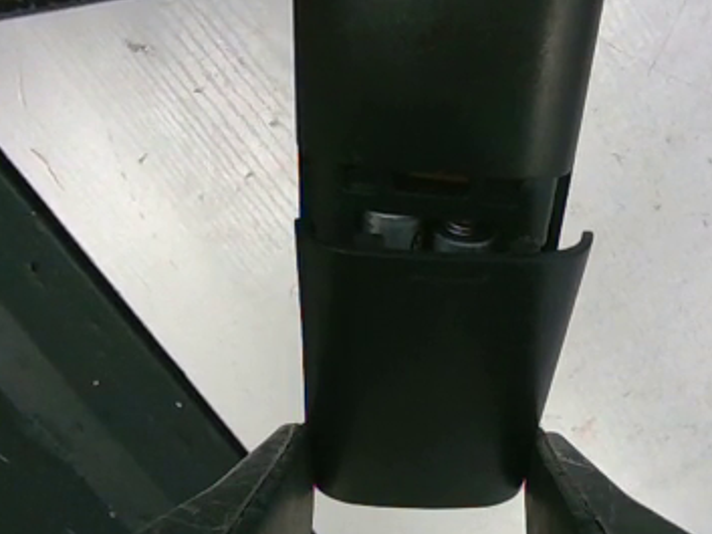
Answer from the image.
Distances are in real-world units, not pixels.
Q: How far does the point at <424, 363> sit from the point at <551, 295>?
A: 0.022 m
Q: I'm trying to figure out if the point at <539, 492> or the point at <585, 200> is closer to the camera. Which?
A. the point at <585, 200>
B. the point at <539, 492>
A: B
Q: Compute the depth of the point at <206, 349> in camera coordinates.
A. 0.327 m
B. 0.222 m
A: A
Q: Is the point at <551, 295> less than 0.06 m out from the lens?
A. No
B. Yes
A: A
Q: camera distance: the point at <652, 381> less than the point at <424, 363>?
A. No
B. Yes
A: A
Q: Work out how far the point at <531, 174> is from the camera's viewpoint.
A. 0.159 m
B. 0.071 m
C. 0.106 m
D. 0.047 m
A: C
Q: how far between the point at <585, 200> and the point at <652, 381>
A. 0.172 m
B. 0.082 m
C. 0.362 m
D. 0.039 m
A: B
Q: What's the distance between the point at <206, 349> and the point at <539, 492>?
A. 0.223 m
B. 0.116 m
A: A
